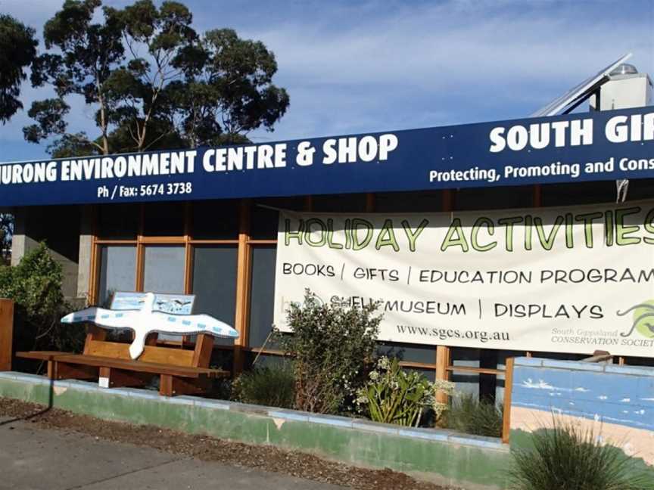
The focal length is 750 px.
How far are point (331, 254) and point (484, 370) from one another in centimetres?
230

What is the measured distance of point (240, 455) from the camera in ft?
23.7

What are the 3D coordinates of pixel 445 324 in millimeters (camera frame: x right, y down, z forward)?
(1334, 891, 8422)

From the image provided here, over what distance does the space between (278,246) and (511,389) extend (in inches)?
166

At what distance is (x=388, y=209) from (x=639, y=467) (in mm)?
4344

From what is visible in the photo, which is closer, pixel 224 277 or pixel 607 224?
pixel 607 224

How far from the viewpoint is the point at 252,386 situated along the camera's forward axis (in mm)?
8320

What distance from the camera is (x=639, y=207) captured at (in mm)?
7449

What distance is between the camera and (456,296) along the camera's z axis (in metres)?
8.38

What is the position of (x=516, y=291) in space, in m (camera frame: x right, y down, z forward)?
(2.04, 0.50, 8.05)

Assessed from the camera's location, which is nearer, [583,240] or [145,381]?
[583,240]

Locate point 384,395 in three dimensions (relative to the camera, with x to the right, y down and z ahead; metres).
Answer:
(0.60, 1.58, 7.80)

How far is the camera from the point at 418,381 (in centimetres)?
786

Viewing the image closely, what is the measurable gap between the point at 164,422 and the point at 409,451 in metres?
2.91

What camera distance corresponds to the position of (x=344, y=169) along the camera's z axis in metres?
8.41

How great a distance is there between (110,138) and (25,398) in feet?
92.9

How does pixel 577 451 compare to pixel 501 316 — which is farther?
pixel 501 316

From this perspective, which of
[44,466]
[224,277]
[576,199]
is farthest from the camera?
[224,277]

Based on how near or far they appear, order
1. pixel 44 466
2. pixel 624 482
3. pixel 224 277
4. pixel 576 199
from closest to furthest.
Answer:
pixel 624 482, pixel 44 466, pixel 576 199, pixel 224 277

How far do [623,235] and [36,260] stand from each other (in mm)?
8117

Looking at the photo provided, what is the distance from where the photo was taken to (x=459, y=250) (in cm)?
846

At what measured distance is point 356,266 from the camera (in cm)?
905

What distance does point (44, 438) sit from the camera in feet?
25.4
